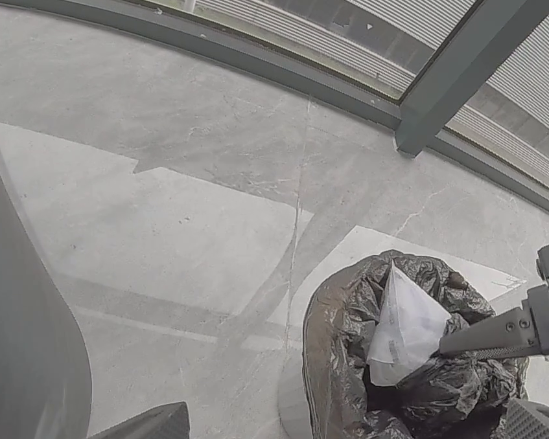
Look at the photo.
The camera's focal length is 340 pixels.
Q1. In this image, which is closer: the spot at pixel (52, 315) or the spot at pixel (330, 141)?
A1. the spot at pixel (52, 315)

Q2. Please report the distance between the lens and the spot at pixel (492, 148).
A2. approx. 38.3 inches

Q3. Of the two, the spot at pixel (235, 417) and the spot at pixel (161, 177), which one is farther back?
A3. the spot at pixel (161, 177)

Q4. Estimate depth: the spot at pixel (56, 159).
A4. approx. 20.8 inches

Q5. Length of the straight line joining the spot at pixel (52, 315) and the spot at pixel (422, 165)?
A5. approx. 35.5 inches

